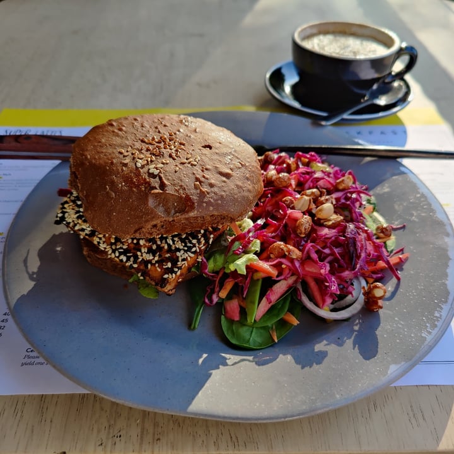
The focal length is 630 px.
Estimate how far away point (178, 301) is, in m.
0.419
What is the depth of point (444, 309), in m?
0.391
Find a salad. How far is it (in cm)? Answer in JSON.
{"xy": [297, 254], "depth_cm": 42.0}
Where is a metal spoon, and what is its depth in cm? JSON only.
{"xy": [370, 98], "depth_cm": 57.9}
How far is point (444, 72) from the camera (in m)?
0.680
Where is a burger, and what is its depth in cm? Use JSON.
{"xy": [157, 193], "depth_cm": 39.3}
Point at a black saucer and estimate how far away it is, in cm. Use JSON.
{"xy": [318, 107], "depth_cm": 58.2}
